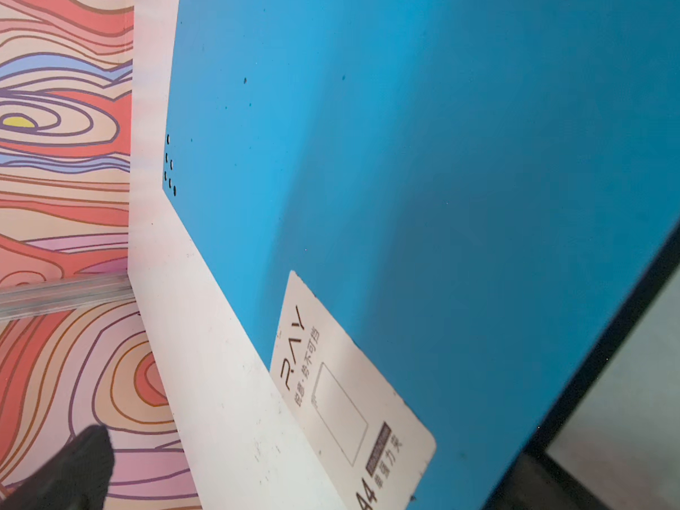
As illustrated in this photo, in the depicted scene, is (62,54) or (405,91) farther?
(62,54)

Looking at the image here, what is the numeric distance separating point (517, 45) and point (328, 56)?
65mm

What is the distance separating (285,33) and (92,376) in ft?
1.841

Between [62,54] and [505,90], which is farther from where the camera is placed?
[62,54]

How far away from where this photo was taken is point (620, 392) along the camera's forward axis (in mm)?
103

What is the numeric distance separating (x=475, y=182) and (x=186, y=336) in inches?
13.94

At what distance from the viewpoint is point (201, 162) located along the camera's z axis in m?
0.237

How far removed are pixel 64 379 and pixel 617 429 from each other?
0.622 meters

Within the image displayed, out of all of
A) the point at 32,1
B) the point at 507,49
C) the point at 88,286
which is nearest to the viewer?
the point at 507,49

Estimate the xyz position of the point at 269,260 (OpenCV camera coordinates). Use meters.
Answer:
(-0.035, 0.002, 0.180)

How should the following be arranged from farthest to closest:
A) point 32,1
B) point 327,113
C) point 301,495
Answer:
point 32,1
point 301,495
point 327,113

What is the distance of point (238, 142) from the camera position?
0.191 meters

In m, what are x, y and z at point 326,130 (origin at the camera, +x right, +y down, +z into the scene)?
(-0.005, -0.041, 0.133)

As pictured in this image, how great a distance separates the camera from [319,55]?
5.22 inches

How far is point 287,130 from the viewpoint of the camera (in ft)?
0.504

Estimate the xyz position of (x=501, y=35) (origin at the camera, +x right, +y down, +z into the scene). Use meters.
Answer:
(0.034, -0.045, 0.085)

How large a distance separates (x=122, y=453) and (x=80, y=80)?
17.79 inches

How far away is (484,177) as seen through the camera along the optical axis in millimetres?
93

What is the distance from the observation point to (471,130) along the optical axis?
93 mm

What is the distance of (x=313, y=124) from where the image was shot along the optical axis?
0.457ft

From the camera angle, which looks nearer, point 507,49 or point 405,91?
point 507,49

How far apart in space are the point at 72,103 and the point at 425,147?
20.92 inches

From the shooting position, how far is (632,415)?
0.102 metres
